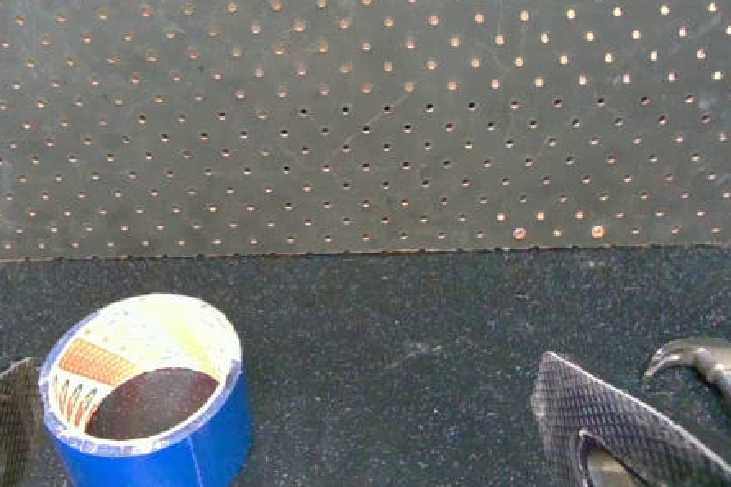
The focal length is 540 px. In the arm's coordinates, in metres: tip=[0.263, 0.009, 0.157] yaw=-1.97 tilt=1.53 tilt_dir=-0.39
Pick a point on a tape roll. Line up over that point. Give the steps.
Tape roll: pixel (143, 376)
Where the gripper would land: below the picture
Error right in the picture: about -0.091 m
Error up in the picture: about 0.130 m
Picture right, in the arm's axes = (cos(yaw), sin(yaw)) = (cos(-1.97), sin(-1.97)) = (-0.389, -0.921)
Picture up, in the arm's axes = (-sin(yaw), cos(yaw)) = (0.921, -0.389)
Move = error right * picture right + error up * picture up = -0.091 * (-0.389, -0.921) + 0.130 * (0.921, -0.389) = (0.155, 0.033) m
New position = tip + move = (0.263, 0.009) + (0.155, 0.033) = (0.418, 0.042) m
Distance to move = sqrt(0.155^2 + 0.033^2) = 0.158 m
Lined up already (within 0.02 m)? 0.158 >= 0.02, so no
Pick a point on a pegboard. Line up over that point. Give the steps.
Pegboard: pixel (372, 72)
Where the gripper would land: below the picture
Error right in the picture: about 0.044 m
Error up in the picture: about 0.241 m
Picture right, in the arm's axes = (cos(yaw), sin(yaw)) = (cos(-1.97), sin(-1.97)) = (-0.389, -0.921)
Picture up, in the arm's axes = (-sin(yaw), cos(yaw)) = (0.921, -0.389)
Move = error right * picture right + error up * picture up = 0.044 * (-0.389, -0.921) + 0.241 * (0.921, -0.389) = (0.205, -0.134) m
New position = tip + move = (0.263, 0.009) + (0.205, -0.134) = (0.468, -0.125) m
Distance to move = sqrt(0.205^2 + (-0.134)^2) = 0.245 m
Lined up already (within 0.02 m)? 0.245 >= 0.02, so no
